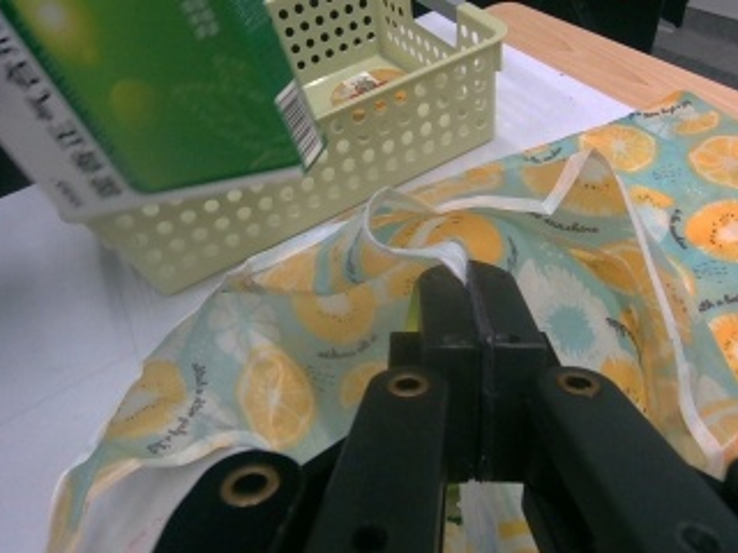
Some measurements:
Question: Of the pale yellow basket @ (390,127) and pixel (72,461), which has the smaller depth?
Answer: Pixel (72,461)

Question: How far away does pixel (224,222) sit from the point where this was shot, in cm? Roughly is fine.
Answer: About 33 centimeters

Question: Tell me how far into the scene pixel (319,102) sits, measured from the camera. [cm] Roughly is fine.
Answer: About 47 centimeters

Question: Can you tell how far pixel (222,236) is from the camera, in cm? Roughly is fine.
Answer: About 33 centimeters

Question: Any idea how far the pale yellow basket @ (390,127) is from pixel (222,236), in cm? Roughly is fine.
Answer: About 13 centimeters

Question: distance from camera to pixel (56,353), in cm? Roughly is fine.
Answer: About 34 centimeters

